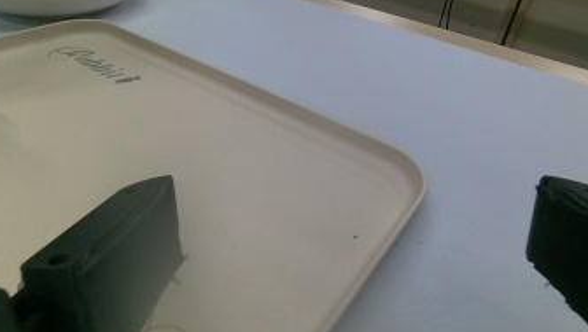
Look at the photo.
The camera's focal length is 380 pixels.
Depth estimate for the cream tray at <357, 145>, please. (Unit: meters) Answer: 0.252
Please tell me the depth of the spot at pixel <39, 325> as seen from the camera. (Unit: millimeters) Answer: 61
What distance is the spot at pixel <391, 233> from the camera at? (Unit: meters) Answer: 0.195
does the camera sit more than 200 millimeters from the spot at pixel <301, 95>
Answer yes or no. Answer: yes
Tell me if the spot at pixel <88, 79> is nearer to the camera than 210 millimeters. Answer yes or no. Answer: no
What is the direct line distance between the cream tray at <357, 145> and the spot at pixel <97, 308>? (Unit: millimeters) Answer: 207
